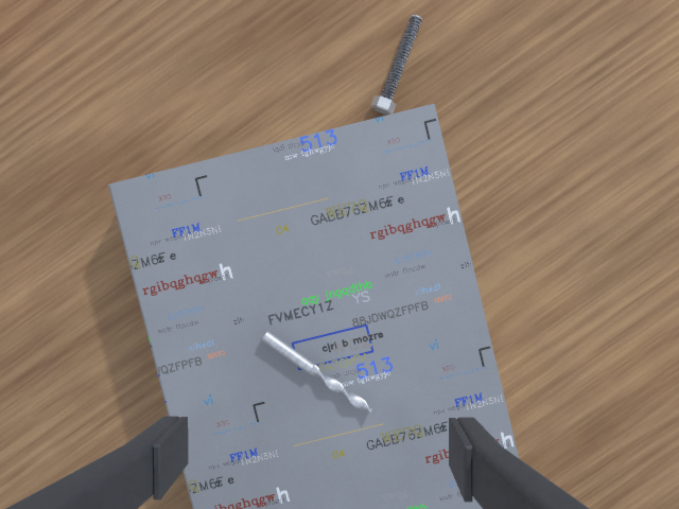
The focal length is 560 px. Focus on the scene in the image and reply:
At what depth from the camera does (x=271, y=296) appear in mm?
237

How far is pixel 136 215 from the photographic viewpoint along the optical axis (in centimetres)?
23.5

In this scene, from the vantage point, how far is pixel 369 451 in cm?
23.9

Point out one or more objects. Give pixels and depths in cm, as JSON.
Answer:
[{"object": "bolt", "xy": [397, 68], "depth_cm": 25.2}, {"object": "book", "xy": [332, 291], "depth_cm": 23.7}]

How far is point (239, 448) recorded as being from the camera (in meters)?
0.239

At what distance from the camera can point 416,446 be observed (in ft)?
0.785

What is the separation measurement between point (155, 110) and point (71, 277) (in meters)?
0.087

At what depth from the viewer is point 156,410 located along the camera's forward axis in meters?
0.264

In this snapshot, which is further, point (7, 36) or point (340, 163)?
point (7, 36)

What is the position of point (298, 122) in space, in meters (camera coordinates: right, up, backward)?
(-0.019, 0.061, -0.259)

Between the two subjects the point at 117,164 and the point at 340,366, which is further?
the point at 117,164

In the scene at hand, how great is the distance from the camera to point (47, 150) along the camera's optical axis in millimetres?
259

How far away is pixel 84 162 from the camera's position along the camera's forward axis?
26.0 centimetres

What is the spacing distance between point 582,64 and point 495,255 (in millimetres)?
97

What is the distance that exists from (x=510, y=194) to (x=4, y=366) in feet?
0.819

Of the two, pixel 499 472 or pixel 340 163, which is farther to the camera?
pixel 340 163

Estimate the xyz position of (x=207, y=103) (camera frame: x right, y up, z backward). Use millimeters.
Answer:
(-61, 70, -259)

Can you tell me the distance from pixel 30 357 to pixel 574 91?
0.282m
